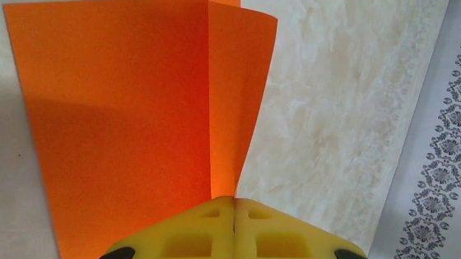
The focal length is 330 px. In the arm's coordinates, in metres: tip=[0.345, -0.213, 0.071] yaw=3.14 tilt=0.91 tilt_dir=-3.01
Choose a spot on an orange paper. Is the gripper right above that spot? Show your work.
Orange paper: at (142, 89)
Spot straight below the gripper: (125, 155)
Gap right in the picture: about 0.011 m
Gap up in the picture: about 0.024 m
Picture right, in the arm's axes = (cos(yaw), sin(yaw)) = (cos(3.14), sin(3.14)) = (-1.000, 0.002)
Picture up, in the arm's axes = (-sin(yaw), cos(yaw)) = (-0.002, -1.000)
Move = gap right * picture right + gap up * picture up = 0.011 * (-1.000, 0.002) + 0.024 * (-0.002, -1.000) = (-0.011, -0.024) m
Goal = tip + move = (0.345, -0.213) + (-0.011, -0.024) = (0.334, -0.237) m
Distance to move = sqrt((-0.011)^2 + (-0.024)^2) = 0.026 m
Lined up (within 0.02 m)? 0.026 >= 0.02, so no
